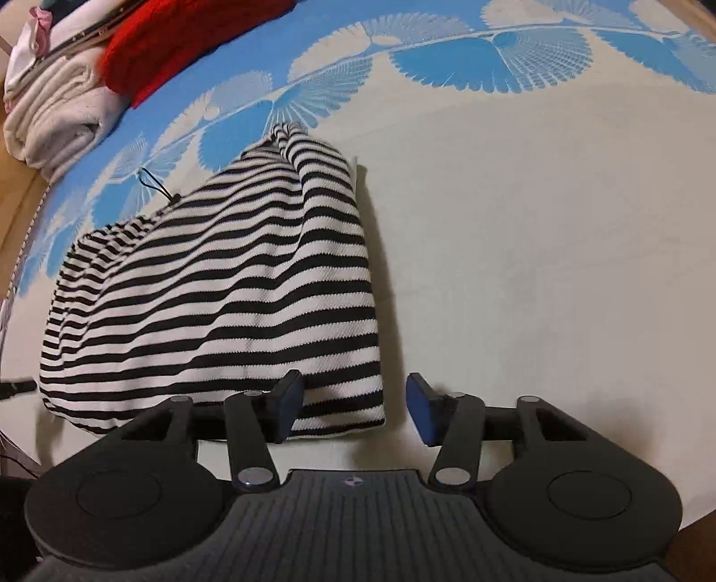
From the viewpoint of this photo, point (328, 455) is 7.8 inches away.
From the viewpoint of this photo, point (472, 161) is 9.5 inches away.
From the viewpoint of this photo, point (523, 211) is 8.3 inches away.
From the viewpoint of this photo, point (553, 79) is 9.5 inches away.
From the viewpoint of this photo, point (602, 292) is 6.7 inches away.
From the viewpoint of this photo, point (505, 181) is 8.8 inches away.
